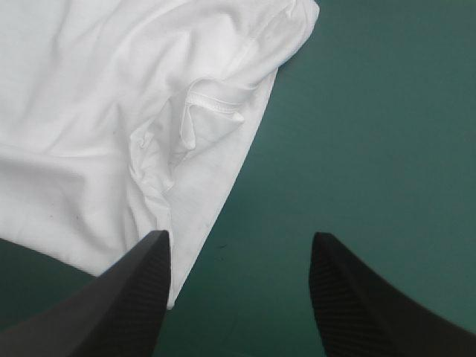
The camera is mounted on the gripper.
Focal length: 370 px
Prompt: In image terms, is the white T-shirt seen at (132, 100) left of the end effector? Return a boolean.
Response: true

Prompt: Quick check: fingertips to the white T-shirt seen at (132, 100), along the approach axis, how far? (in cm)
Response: 18.0 centimetres

